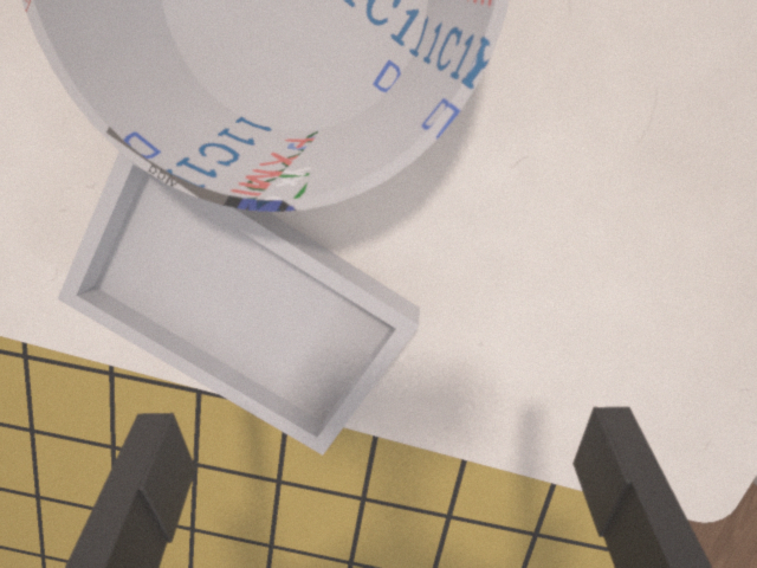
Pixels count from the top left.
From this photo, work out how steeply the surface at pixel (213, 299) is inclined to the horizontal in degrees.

about 0°

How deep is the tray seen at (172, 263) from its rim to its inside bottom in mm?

about 9mm

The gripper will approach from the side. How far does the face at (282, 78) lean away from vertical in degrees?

about 90°

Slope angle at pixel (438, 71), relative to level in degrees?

about 64°

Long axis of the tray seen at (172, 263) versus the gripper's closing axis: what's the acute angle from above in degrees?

about 33°

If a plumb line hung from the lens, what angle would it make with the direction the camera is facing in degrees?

about 20°

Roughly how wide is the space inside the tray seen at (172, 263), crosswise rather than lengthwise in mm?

about 51mm

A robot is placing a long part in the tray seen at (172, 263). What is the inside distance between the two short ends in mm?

about 94mm

